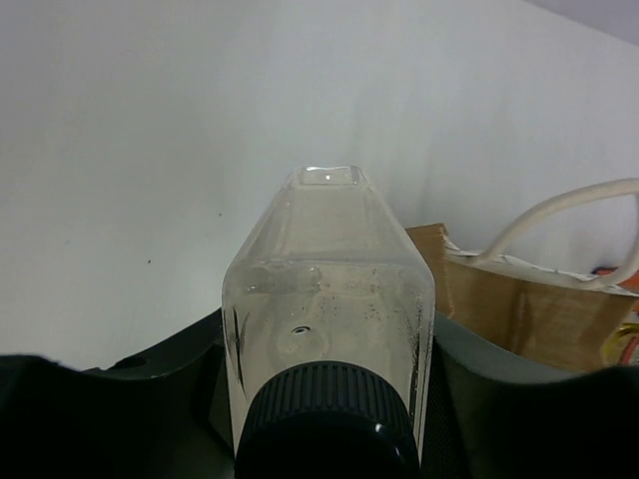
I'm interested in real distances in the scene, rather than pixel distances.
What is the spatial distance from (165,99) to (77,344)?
0.891ft

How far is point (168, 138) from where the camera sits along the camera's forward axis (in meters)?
0.42

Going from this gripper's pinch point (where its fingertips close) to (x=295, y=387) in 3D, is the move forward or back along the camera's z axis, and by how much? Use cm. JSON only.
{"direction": "back", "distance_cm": 7.1}

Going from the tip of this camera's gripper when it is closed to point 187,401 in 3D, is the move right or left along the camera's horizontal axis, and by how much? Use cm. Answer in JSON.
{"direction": "left", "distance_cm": 3.3}

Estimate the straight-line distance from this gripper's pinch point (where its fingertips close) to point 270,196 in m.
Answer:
0.30

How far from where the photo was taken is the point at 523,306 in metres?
0.47

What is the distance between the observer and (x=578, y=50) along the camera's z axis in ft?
1.76

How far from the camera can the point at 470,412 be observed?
87 mm

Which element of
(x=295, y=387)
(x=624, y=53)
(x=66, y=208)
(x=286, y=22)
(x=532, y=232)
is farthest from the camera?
(x=624, y=53)

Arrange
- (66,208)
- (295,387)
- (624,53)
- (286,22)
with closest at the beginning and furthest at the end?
(295,387)
(66,208)
(286,22)
(624,53)

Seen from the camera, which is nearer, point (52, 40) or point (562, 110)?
point (52, 40)

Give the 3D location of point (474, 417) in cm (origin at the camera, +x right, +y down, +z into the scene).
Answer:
(3.3, 3.9, 8.4)

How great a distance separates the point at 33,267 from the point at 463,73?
0.54 metres

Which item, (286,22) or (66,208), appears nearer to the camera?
(66,208)

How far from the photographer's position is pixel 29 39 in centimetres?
39.6

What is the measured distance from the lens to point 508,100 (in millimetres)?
508

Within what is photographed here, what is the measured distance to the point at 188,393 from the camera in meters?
0.09

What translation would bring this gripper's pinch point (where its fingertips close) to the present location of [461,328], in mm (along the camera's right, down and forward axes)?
(33, 3, -54)

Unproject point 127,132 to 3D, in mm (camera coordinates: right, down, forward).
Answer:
(-209, -115, 410)

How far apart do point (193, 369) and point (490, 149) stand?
19.52 inches

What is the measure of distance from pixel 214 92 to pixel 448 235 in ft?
1.05

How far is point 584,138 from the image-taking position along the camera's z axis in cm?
52.9

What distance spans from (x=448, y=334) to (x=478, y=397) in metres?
0.02

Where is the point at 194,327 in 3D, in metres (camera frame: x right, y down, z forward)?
(-0.033, 0.022, 0.097)

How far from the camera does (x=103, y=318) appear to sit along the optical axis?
0.40 meters

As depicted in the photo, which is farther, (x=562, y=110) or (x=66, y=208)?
(x=562, y=110)

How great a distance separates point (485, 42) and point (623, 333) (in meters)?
0.41
